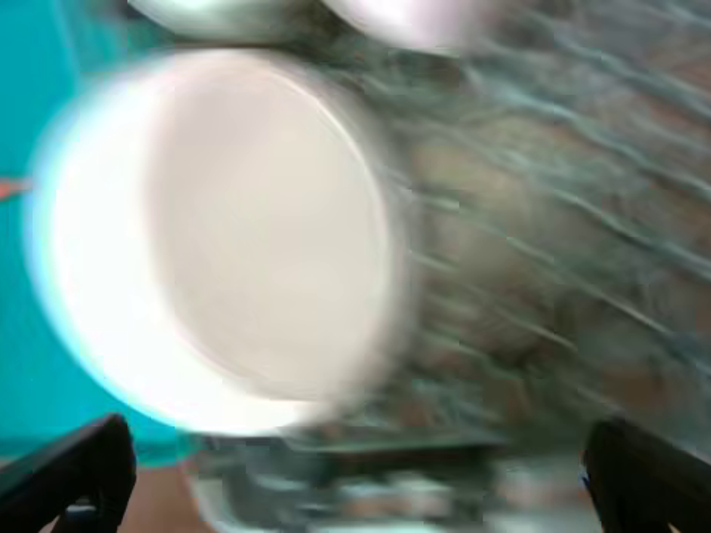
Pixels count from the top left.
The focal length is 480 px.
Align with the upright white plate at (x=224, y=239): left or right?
Left, judging by the image.
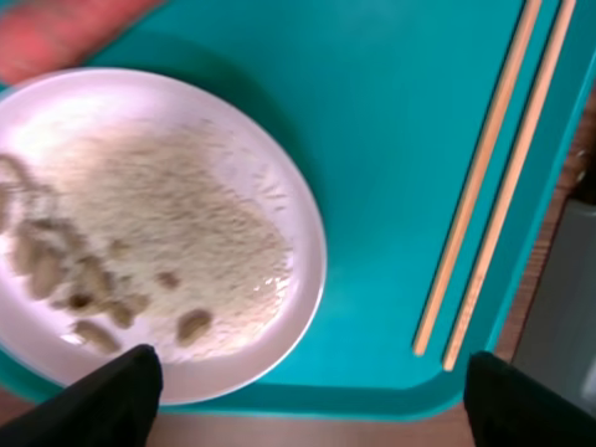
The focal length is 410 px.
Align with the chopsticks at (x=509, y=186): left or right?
Right, judging by the image.
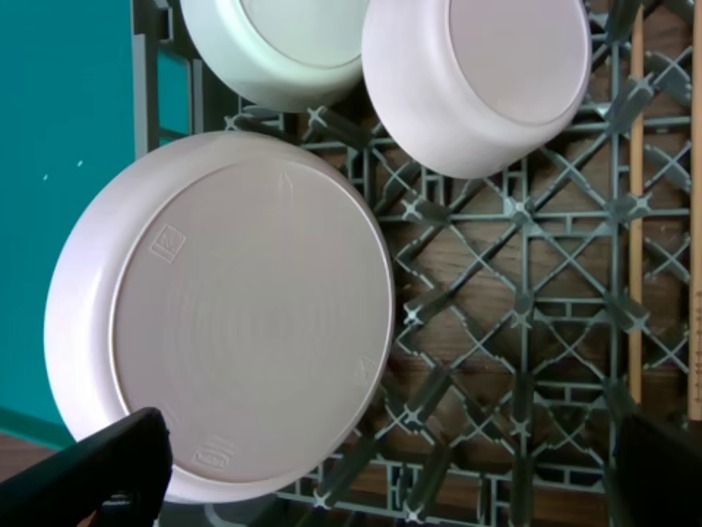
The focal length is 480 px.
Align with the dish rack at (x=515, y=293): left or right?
Right, judging by the image.
